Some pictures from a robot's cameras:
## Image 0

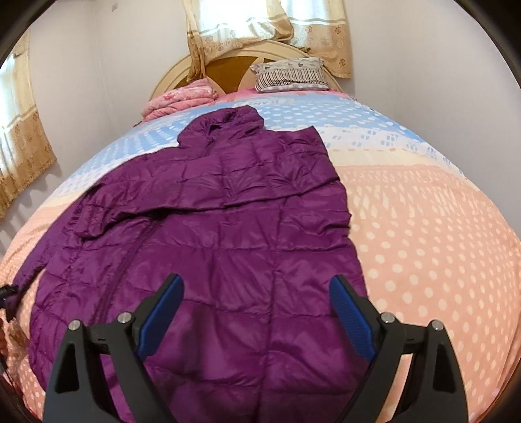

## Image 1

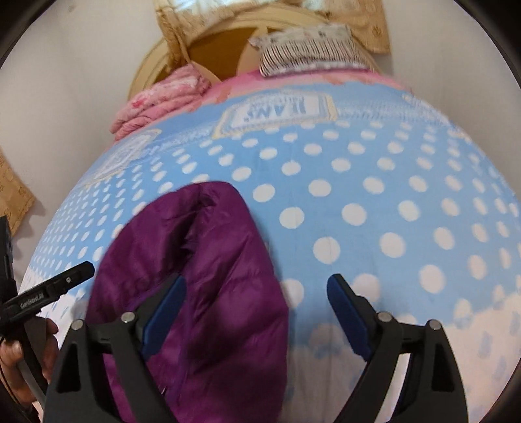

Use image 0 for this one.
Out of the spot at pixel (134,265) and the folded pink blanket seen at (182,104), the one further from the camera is the folded pink blanket seen at (182,104).
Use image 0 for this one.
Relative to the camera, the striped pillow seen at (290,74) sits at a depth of 117.2 centimetres.
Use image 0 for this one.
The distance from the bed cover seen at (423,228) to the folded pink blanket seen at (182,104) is 147.9 centimetres.
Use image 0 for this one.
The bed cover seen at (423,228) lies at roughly 16.5 centimetres from the camera.
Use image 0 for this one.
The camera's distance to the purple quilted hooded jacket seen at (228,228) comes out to 21.2 centimetres.
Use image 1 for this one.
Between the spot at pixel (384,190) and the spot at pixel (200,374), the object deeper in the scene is the spot at pixel (384,190).
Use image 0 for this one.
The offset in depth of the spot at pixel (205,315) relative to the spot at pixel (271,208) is -7.7 centimetres.
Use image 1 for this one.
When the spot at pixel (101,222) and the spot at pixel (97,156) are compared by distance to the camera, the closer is the spot at pixel (101,222).
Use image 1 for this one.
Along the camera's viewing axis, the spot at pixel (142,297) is 15.9 centimetres out.
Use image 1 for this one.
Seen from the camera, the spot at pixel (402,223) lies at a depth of 17.8 centimetres.
